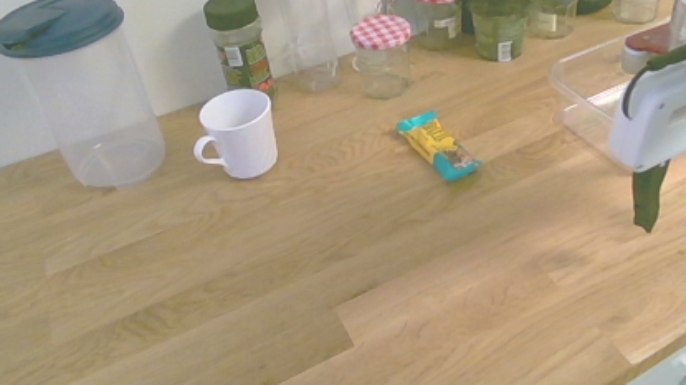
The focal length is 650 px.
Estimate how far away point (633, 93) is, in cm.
49.3
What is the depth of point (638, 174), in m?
0.576
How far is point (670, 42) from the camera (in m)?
0.527
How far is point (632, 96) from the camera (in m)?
0.494
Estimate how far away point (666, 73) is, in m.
0.502
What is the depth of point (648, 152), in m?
0.516
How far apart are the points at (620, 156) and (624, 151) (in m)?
0.007
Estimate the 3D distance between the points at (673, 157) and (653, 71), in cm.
10.2
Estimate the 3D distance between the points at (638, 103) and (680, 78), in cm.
3.8
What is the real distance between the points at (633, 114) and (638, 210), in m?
0.138
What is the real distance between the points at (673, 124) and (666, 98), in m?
0.034
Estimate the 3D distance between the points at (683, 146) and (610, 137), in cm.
6.4
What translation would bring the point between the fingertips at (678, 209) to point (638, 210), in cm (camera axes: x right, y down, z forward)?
-4.6, -0.2, -2.4
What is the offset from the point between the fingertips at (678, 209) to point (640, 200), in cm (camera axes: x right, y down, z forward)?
-4.8, -1.2, -3.5
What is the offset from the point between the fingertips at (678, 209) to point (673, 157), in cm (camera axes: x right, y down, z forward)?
-3.3, -5.3, -7.4
